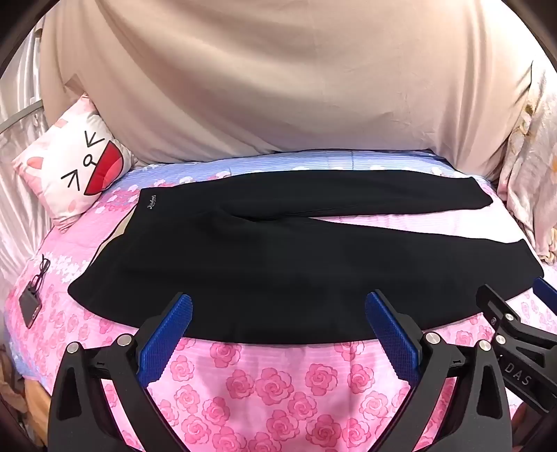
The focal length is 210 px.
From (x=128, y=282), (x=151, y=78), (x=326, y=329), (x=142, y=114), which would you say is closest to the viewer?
(x=326, y=329)

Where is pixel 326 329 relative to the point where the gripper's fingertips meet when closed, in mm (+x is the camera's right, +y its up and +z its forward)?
(50, -68, 77)

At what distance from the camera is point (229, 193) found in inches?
15.60

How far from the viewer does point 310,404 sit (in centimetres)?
15.2

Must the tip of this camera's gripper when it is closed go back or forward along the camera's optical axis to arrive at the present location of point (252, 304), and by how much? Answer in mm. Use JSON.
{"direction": "forward", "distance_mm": 105}

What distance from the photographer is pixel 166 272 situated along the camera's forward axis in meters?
0.27

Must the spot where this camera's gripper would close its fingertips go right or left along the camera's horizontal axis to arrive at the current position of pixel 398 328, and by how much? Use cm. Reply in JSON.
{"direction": "right", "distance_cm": 5.1}

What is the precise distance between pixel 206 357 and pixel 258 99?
450 mm

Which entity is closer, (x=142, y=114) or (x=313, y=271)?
(x=313, y=271)

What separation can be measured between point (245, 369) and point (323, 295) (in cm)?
12.1

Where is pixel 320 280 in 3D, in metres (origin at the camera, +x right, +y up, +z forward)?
(0.050, -0.058, 0.251)

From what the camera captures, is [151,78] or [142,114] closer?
[151,78]

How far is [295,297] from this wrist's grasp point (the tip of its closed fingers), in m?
0.12

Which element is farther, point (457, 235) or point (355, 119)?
point (355, 119)

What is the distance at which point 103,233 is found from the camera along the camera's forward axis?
37.3cm

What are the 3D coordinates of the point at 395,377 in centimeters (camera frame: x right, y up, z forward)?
(12.0, -14.9, 15.9)

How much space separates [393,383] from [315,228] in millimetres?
234

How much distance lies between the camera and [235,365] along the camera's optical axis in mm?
188

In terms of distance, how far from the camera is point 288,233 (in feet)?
1.02

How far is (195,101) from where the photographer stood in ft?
1.31

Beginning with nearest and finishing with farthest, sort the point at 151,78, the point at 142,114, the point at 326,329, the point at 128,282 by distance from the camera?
the point at 326,329 < the point at 128,282 < the point at 151,78 < the point at 142,114

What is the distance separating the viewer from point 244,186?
411 millimetres

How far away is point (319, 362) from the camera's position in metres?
0.18

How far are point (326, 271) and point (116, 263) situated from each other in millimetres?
329

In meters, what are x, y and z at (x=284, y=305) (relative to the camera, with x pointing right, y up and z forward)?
(0.006, -0.082, 0.232)

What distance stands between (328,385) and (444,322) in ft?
0.52

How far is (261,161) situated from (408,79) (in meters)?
0.41
